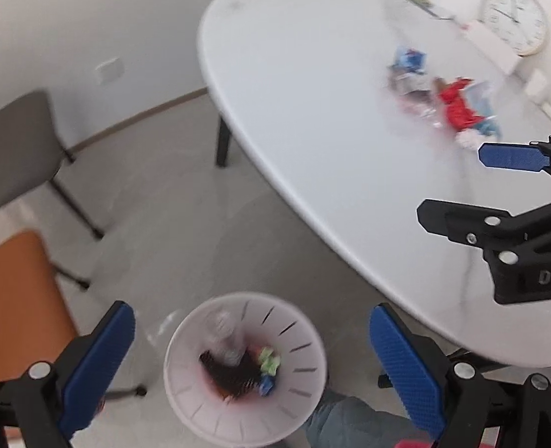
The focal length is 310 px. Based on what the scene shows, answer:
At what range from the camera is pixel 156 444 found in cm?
72.4

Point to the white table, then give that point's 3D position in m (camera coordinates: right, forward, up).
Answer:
(307, 102), at (0.044, 0.384, 0.161)

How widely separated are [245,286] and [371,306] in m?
0.458

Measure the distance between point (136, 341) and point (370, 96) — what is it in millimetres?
938

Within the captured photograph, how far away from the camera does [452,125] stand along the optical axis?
426mm

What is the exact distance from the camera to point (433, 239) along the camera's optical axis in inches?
12.59

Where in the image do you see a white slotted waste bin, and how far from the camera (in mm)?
(297, 400), 467 mm

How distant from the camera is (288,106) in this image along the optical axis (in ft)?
1.227

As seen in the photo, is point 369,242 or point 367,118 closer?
point 369,242

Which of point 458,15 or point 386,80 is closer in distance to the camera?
point 386,80

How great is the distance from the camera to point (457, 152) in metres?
0.403

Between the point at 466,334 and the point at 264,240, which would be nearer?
the point at 466,334

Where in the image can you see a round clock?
(514, 20)

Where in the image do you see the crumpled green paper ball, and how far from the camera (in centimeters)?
(270, 358), 62.6 centimeters

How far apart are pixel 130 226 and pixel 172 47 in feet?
2.464

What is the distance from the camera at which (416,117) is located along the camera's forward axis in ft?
1.375

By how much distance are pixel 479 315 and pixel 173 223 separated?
1.007 m

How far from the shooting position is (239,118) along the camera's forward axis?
1.147 feet

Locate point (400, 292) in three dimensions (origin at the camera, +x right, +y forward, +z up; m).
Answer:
(0.126, 0.283, -0.068)

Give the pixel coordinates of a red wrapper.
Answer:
(456, 107)

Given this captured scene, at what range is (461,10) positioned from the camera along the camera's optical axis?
0.745 meters

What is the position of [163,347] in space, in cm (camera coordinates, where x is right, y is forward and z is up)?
(-35.3, 88.0, -39.6)
